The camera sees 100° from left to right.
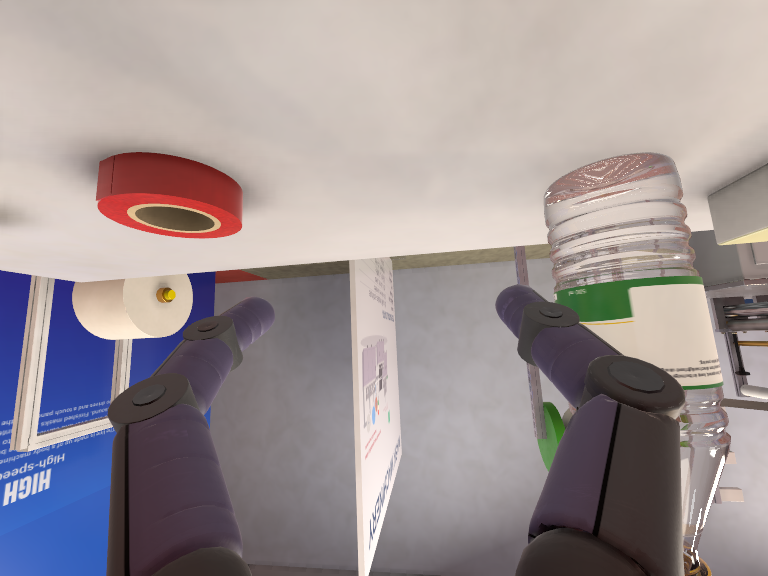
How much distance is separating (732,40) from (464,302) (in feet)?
16.868

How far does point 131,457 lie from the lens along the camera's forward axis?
0.066m

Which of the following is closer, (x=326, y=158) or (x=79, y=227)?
(x=326, y=158)

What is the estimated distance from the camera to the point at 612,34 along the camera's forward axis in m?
0.094

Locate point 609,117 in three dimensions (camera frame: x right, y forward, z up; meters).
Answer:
(0.092, 0.131, 0.070)

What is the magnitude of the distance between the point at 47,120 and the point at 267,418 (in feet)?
19.427

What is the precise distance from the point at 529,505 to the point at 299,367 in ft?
13.023

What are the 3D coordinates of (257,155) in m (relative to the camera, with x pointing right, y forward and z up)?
(-0.058, 0.146, 0.060)

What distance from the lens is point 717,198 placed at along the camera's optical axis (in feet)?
0.678

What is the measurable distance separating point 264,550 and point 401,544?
2.163 metres

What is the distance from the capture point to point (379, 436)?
8.921 feet

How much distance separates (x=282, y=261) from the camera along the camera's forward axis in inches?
13.29

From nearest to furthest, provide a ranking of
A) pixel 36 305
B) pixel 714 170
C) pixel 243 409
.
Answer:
pixel 714 170, pixel 36 305, pixel 243 409

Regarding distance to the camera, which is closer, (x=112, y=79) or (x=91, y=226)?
(x=112, y=79)

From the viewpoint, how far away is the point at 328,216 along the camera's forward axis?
221mm

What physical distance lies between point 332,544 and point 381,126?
621.9 centimetres

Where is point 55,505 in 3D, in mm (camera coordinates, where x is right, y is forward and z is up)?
(-2399, 2344, -1589)

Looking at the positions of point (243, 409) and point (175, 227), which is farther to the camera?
point (243, 409)

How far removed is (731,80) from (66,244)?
0.401 m

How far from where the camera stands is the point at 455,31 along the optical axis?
91 mm

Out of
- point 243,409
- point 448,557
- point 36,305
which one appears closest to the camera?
point 36,305

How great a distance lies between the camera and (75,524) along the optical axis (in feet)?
8.078

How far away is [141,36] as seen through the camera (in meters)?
0.088
